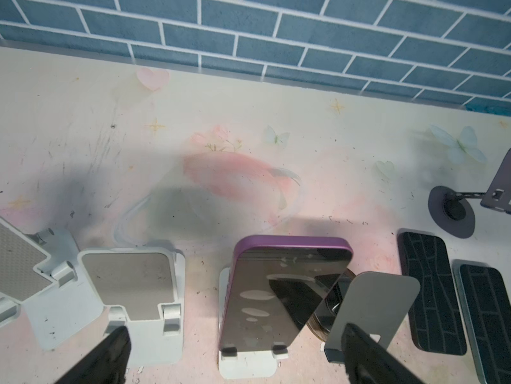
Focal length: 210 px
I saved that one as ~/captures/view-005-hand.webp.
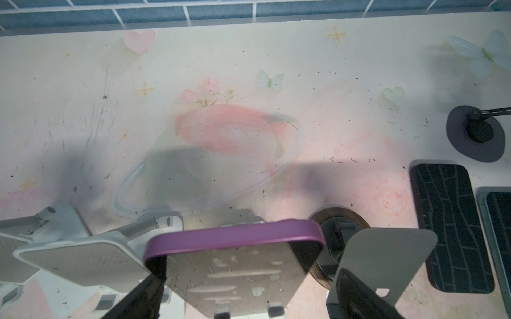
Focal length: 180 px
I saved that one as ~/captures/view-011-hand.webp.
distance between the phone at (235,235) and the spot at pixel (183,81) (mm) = 282
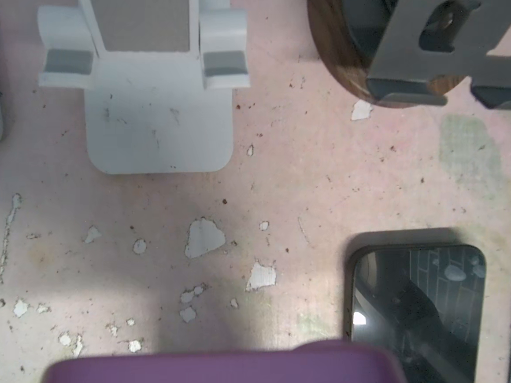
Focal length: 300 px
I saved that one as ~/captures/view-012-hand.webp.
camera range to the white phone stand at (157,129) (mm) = 131
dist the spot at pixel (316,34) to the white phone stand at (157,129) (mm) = 87
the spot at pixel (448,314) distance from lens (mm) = 168
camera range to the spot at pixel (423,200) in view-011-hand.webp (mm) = 233
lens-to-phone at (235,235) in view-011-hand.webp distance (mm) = 64
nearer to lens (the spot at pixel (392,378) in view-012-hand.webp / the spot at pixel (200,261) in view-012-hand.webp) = spot at pixel (392,378) in view-012-hand.webp
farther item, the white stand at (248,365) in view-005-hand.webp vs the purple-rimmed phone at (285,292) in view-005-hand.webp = white stand
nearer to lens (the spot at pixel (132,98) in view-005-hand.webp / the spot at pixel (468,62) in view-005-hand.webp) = spot at pixel (132,98) in view-005-hand.webp
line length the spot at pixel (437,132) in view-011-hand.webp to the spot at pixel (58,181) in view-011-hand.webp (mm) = 543
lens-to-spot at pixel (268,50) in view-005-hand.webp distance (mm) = 391
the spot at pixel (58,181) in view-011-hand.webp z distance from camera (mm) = 242
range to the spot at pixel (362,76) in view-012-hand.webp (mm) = 148
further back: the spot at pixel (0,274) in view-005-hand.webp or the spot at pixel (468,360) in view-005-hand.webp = spot at pixel (468,360) in view-005-hand.webp
